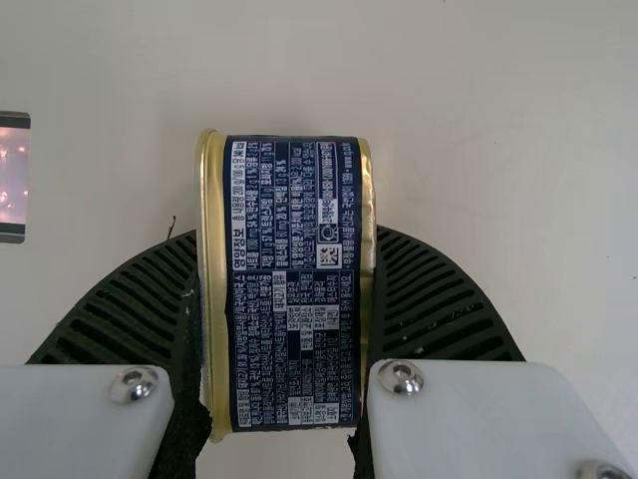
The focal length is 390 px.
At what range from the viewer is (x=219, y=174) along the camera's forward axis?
0.337 ft

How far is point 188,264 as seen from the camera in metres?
0.11

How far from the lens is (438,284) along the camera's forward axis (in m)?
0.10

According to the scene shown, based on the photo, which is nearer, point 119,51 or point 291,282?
point 291,282

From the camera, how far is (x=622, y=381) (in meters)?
0.18

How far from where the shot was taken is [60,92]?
7.06 inches

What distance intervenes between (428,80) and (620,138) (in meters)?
0.09

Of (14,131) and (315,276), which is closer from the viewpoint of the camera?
(315,276)

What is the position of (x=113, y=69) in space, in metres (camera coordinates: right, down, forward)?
(-0.095, -0.076, 0.178)

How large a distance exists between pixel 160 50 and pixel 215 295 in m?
0.13

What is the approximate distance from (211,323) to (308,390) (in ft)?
0.11

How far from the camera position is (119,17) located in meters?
0.18

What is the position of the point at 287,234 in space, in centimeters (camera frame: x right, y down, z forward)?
(-0.9, 0.0, 10.5)

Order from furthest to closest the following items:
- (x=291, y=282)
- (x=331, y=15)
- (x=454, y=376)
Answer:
1. (x=331, y=15)
2. (x=291, y=282)
3. (x=454, y=376)

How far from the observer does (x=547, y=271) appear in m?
0.18

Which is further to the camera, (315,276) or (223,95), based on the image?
(223,95)

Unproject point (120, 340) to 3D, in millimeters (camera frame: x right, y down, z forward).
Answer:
(-43, 23, 83)

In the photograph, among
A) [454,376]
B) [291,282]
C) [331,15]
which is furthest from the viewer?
[331,15]

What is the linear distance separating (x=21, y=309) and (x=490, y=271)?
0.22m

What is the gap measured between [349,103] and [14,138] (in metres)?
0.16

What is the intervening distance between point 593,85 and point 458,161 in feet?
0.23

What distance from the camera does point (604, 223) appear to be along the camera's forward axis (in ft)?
0.58

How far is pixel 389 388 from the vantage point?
6.6 cm
